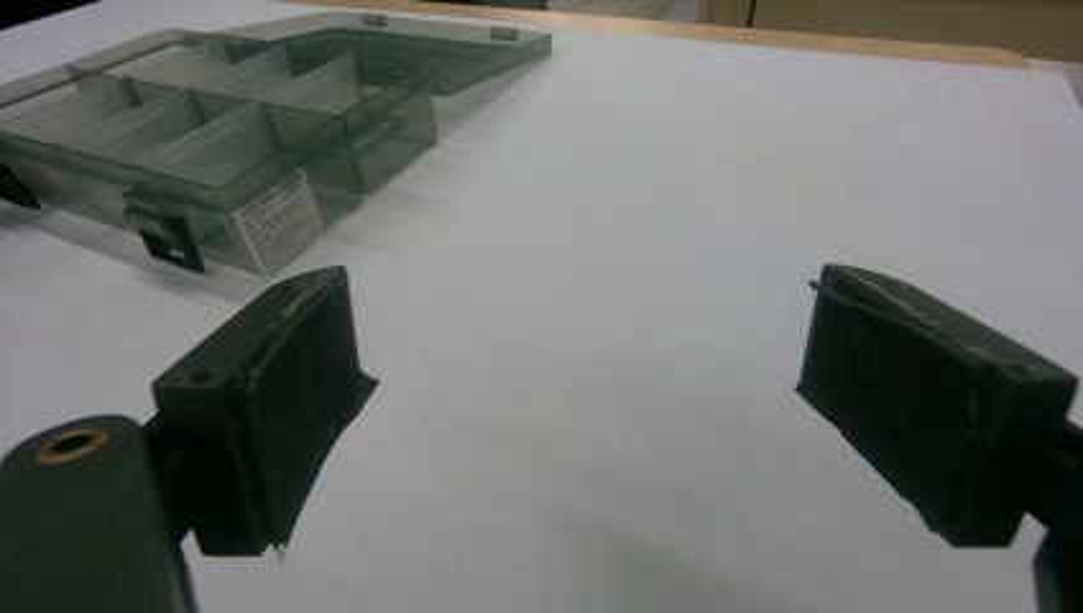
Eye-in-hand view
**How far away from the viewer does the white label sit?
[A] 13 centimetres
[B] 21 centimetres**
B

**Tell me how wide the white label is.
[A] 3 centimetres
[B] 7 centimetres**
A

